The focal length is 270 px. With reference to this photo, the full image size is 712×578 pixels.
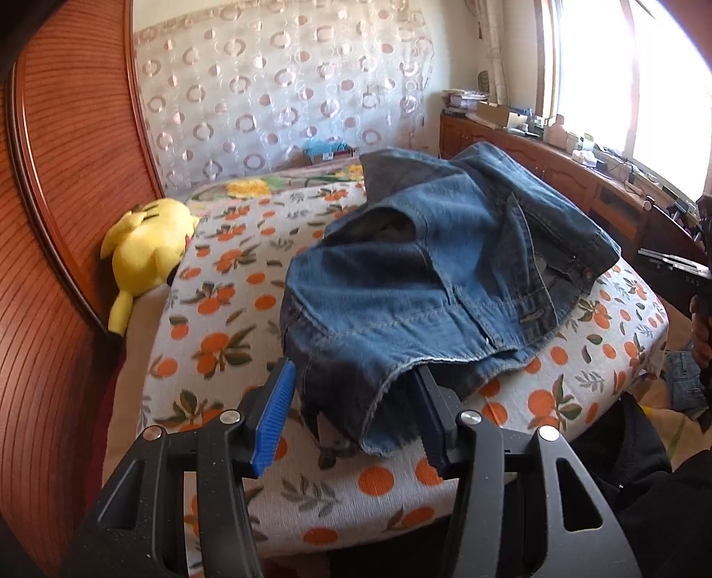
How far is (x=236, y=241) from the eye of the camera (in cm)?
33.7

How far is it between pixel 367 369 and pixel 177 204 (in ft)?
2.909

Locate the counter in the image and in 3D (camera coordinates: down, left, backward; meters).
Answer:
(556,165), at (-0.751, -1.153, -1.063)

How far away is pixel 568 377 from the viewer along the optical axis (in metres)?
0.163

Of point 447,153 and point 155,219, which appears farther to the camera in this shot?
point 447,153

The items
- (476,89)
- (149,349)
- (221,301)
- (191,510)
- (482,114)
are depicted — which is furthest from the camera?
(476,89)

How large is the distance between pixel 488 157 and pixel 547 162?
1429 mm

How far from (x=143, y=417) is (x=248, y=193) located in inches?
43.09

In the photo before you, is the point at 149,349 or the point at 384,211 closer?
the point at 384,211

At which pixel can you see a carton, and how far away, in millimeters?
(494, 111), 1368 millimeters

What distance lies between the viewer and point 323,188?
444 millimetres

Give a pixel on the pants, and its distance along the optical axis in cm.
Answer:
[423,267], 17.2 cm

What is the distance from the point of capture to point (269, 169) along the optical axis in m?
1.836

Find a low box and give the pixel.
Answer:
(329, 155)

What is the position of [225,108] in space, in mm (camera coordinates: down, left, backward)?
(-1330, 866, -1412)

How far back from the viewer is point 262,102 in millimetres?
1477

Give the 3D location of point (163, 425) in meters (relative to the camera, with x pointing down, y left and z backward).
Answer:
(0.096, 0.142, -0.157)

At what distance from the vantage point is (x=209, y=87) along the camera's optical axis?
1.265m

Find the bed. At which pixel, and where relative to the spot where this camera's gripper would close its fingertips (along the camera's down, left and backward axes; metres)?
(223, 311), offset (-0.023, 0.121, -0.113)

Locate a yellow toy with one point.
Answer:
(147, 240)

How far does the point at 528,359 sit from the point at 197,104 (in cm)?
216.2

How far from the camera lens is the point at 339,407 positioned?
4.78 inches

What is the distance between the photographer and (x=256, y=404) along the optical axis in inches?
3.25
